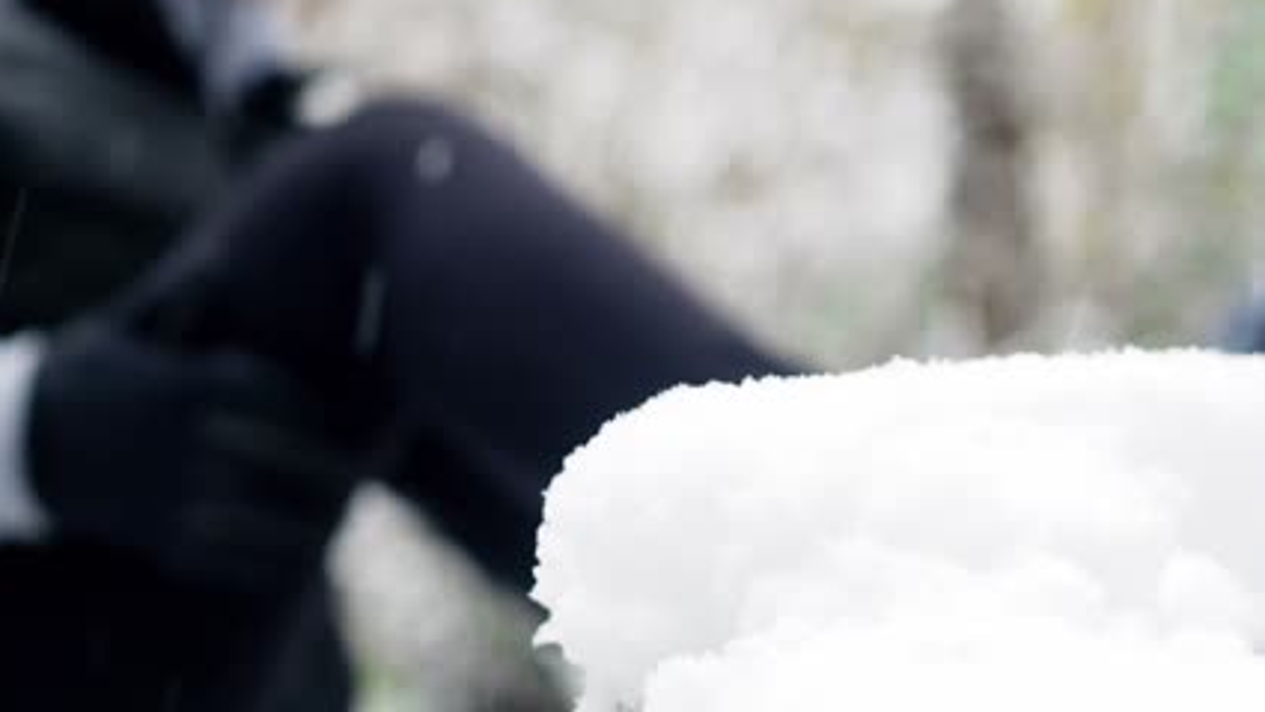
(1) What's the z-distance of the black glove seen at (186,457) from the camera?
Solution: 1.6 m
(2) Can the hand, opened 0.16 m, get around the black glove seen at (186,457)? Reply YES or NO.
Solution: YES
